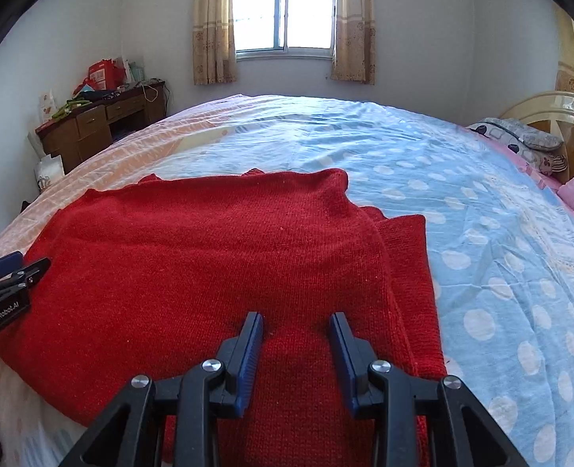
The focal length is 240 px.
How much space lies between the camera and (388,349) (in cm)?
9.3

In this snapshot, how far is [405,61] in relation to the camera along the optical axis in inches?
57.89

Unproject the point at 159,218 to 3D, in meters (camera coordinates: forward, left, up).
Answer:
(0.201, 0.116, 0.016)

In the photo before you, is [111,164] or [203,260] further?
[111,164]

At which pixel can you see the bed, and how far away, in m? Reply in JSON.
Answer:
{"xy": [470, 206], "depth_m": 0.258}

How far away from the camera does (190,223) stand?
19.0 centimetres

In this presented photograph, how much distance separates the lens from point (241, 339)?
0.092m

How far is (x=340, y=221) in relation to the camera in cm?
18.2

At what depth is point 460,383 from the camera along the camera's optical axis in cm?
5.5

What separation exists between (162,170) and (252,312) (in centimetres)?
31.6

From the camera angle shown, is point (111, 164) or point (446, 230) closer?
point (446, 230)

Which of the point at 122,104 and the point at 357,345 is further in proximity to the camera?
the point at 122,104

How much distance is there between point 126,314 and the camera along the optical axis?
0.116 metres

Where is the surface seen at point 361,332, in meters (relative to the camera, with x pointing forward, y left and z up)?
(0.104, -0.035, -0.046)

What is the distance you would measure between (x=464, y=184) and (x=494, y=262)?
188 millimetres

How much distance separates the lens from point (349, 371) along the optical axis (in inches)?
2.80

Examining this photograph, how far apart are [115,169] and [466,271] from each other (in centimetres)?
49.1

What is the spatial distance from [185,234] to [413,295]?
16.6cm
